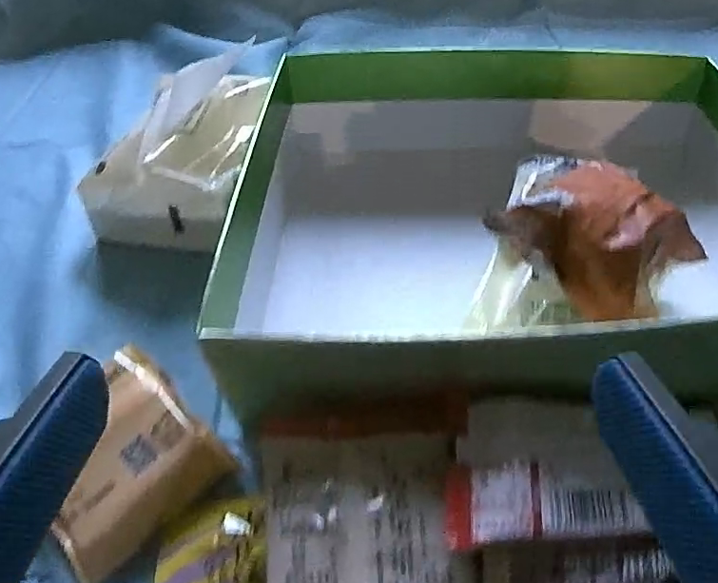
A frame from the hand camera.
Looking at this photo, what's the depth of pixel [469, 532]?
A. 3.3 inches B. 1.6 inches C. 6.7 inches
C
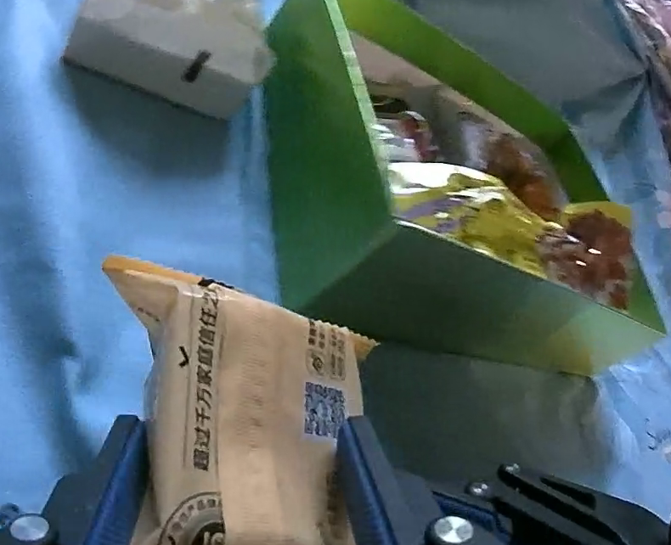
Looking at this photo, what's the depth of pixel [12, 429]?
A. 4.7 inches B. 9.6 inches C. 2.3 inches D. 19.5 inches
A
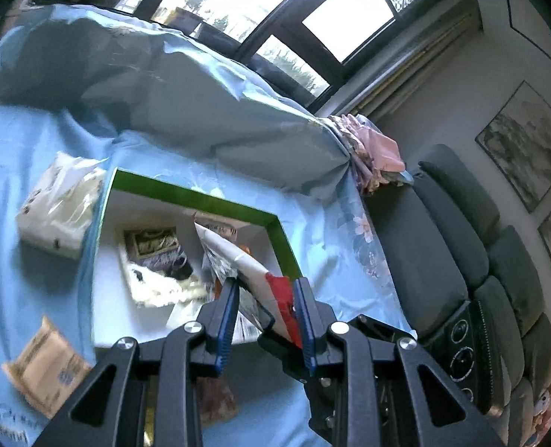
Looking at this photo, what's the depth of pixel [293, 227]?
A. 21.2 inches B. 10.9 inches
A
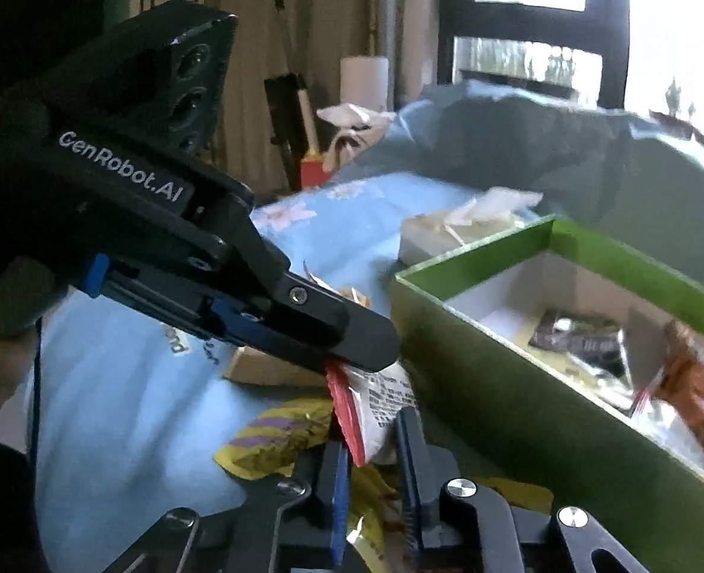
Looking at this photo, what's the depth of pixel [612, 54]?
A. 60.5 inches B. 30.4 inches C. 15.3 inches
B
